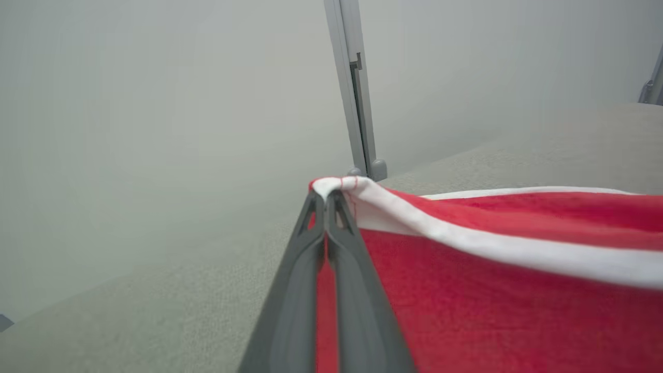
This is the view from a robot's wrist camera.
- If I drew a straight line from pixel (465, 52) to the pale wall at (129, 103), how long would it be? A rough figure will do.
- 73 cm
- What distance separates the pale wall at (129, 103) from the camera? A rough figure will do.
- 47 cm
- Check whether pixel (299, 132) lies at a greater depth than pixel (215, 99). Yes or no?
- Yes
- Estimate the camera's range to pixel (378, 62). A rough figure will do.
- 56 cm
